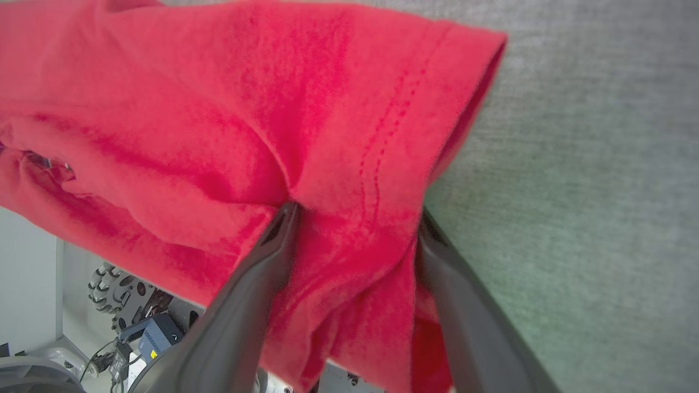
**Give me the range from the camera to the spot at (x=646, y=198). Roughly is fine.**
0.07 m.

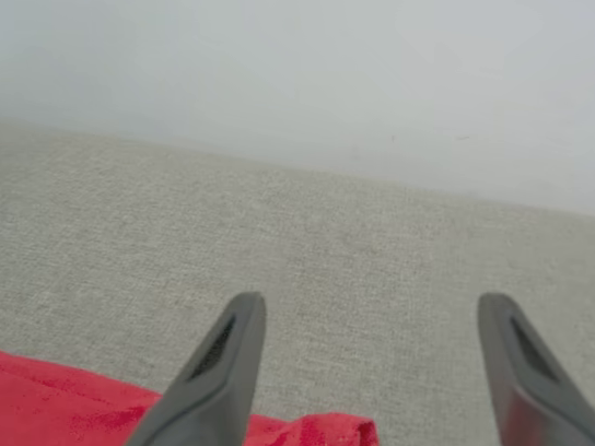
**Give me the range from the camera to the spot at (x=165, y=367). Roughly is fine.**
0.24 m.

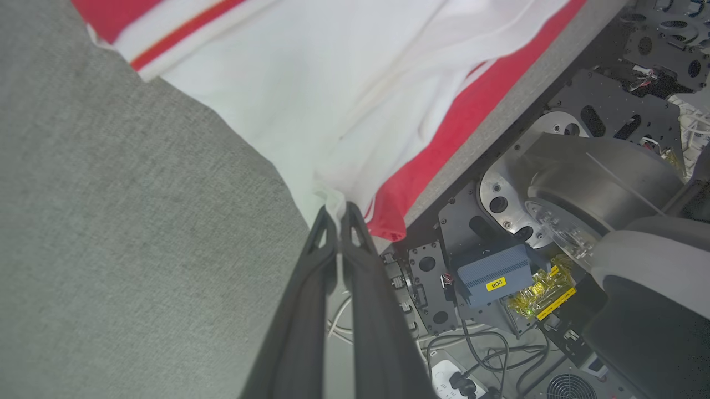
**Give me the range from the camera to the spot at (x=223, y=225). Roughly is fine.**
0.15 m.

